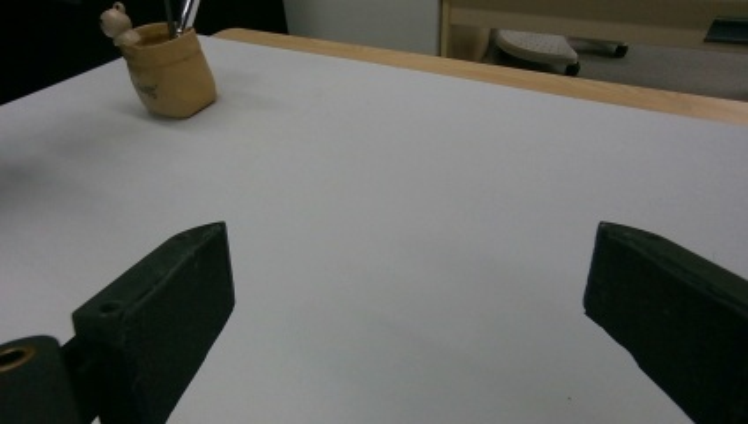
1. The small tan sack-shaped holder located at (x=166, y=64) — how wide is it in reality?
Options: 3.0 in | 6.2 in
3.0 in
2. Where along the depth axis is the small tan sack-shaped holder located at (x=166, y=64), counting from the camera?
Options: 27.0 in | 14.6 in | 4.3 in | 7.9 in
14.6 in
